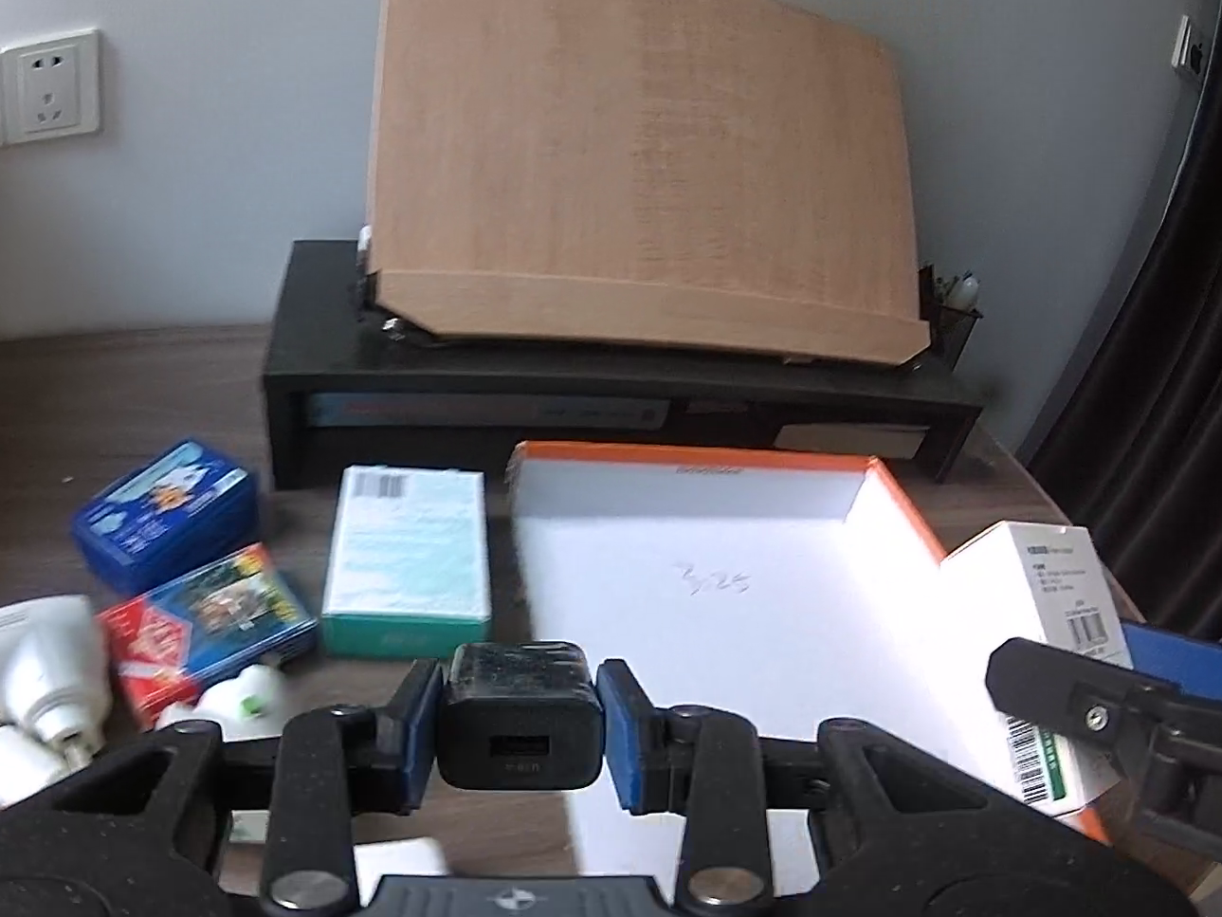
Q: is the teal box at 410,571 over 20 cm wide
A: No
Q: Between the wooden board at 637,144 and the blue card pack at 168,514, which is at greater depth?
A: The wooden board is further.
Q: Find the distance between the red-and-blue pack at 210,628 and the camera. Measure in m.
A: The camera is 0.279 m from the red-and-blue pack at 210,628.
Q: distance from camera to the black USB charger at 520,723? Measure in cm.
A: It's 13.3 cm away.
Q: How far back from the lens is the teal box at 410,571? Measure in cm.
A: 30.6 cm.
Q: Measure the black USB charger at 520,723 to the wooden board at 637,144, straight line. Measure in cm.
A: Best guess: 36.5 cm.
